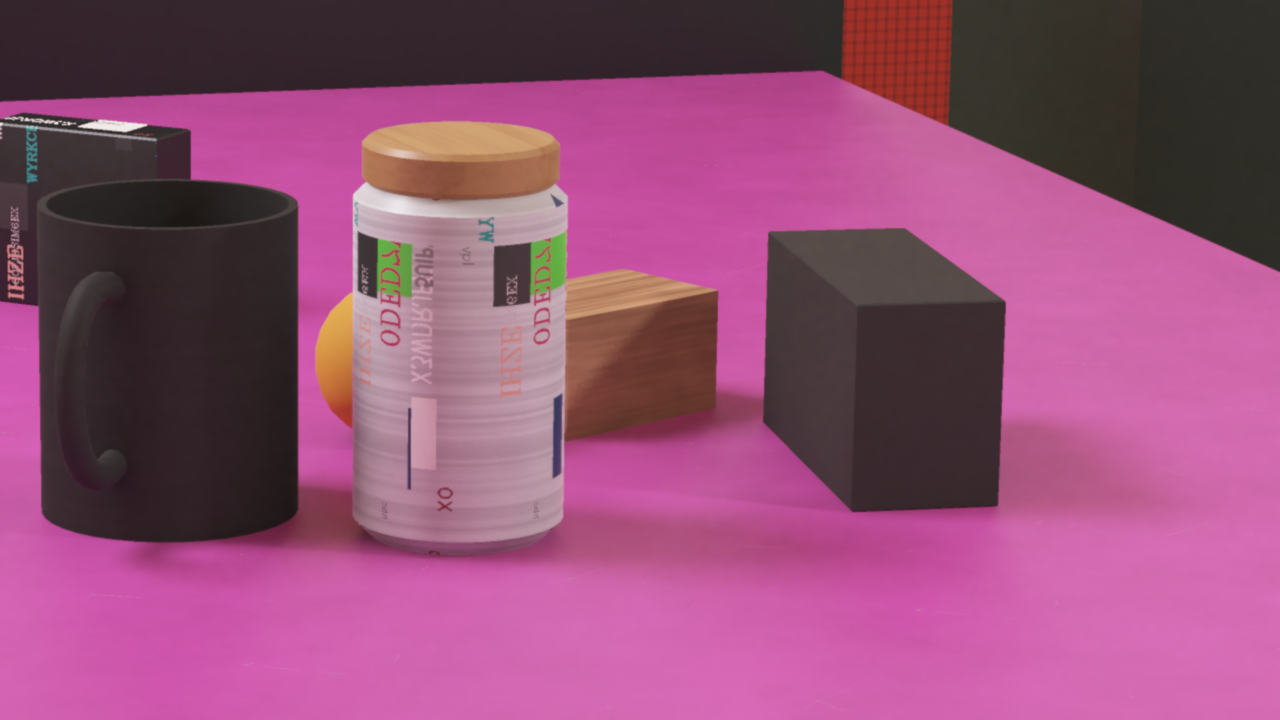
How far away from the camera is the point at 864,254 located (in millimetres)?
1525

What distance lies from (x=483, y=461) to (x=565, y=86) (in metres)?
0.951

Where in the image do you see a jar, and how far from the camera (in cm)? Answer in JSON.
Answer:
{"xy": [459, 337], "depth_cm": 137.5}

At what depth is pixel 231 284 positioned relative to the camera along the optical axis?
1.394m

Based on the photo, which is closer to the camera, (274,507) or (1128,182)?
(274,507)

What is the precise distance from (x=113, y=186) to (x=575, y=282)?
216mm

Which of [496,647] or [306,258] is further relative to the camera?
[306,258]

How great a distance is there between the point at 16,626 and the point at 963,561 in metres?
0.317

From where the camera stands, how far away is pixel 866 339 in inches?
56.92

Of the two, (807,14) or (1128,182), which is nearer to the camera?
(807,14)

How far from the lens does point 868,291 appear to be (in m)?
1.463

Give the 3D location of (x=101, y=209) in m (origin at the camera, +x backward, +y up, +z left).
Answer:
(-1.457, 0.052, 0.187)

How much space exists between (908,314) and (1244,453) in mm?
174

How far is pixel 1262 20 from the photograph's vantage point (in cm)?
374.7

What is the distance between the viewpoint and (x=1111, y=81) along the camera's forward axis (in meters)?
3.774

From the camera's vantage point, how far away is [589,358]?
5.085 ft

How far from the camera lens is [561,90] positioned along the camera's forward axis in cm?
230.6

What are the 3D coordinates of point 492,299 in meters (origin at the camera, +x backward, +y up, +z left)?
(-1.374, 0.020, 0.048)
